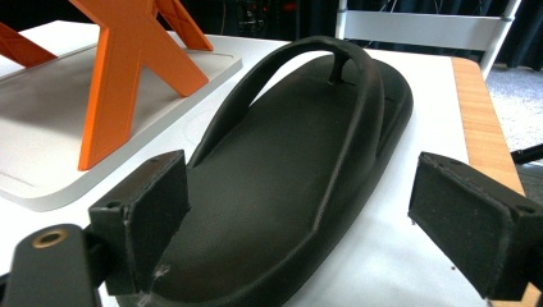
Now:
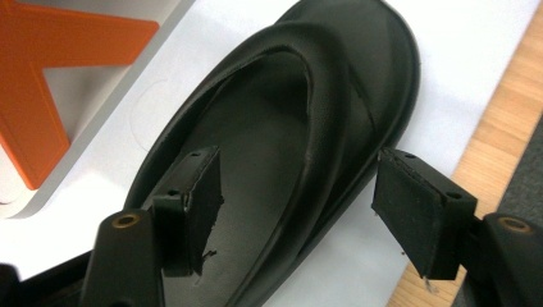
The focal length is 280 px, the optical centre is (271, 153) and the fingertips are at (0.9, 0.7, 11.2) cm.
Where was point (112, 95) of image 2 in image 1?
[170, 112]
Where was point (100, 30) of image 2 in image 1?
[177, 54]
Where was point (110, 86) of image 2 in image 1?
[169, 107]
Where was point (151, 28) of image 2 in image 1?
[204, 78]
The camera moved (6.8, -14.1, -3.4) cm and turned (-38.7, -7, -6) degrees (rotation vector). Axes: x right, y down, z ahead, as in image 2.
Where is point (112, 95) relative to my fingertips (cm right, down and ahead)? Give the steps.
In image 1: (170, 112)
Lens distortion: small
Corrected for the turn = (170, 112) rotated by (38.7, 7, 6) degrees = (192, -154)
Shift in y = -154 − 95 = -249 px
Pixels from centre = -154 − 153 = -307 px
Depth = (focal length × move down − pixels from centre × move ahead) ÷ shift = (280 × (-14.1) − (-307) × (-3.4)) ÷ (-249) = (-3948 − 1043.8) ÷ (-249) = -4991.8 ÷ (-249) = 20.0 cm
Right of the camera ≈ -11.5 cm
Down from the camera ≈ -4.2 cm
Offset = (right, down, depth) − fingertips = (-11.5, -4.2, 20.0) − (0.9, 0.7, 11.2) = (-12.4, -4.9, 8.8) cm
Is that point where the fingertips would close? no
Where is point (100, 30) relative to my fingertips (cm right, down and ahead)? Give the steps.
In image 1: (177, 54)
Lens distortion: small
Corrected for the turn = (177, 54) rotated by (38.7, 7, 6) degrees = (191, -301)
Shift in y = -301 − 30 = -331 px
Pixels from centre = -301 − 153 = -454 px
Depth = (focal length × move down − pixels from centre × move ahead) ÷ shift = (280 × (-14.1) − (-454) × (-3.4)) ÷ (-331) = (-3948 − 1543.6) ÷ (-331) = -5491.6 ÷ (-331) = 16.6 cm
Right of the camera = (x − centre x) × depth ÷ focal length = (100 − 271) × 16.6 ÷ 280 = -10.1 cm
Down from the camera = (y − centre y) × depth ÷ focal length = (30 − 153) × 16.6 ÷ 280 = -7.3 cm
Offset = (right, down, depth) − fingertips = (-10.1, -7.3, 16.6) − (0.9, 0.7, 11.2) = (-11.0, -8.0, 5.4) cm
Is that point where the fingertips would close? no
